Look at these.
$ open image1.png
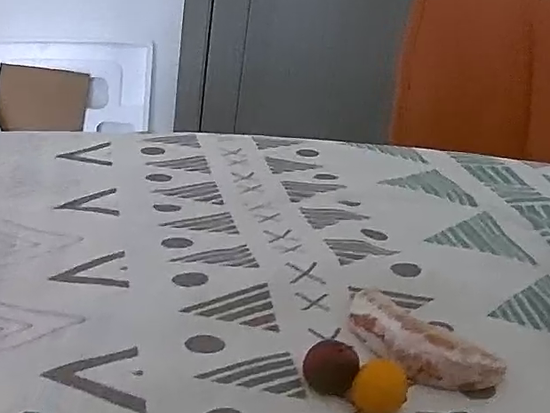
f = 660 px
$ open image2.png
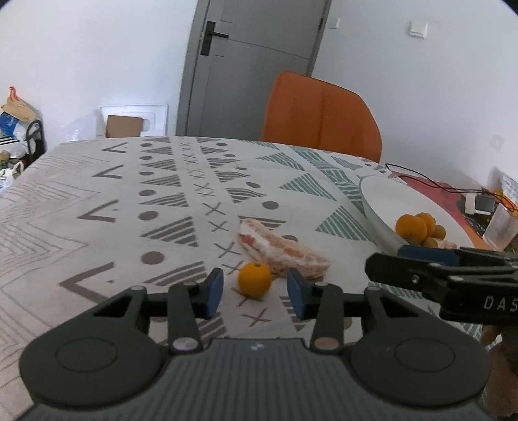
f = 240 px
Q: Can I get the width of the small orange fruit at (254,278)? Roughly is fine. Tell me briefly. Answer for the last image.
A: About 1 inch across.
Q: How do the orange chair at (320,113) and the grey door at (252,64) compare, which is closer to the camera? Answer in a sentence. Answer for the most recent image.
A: The orange chair is nearer the lens.
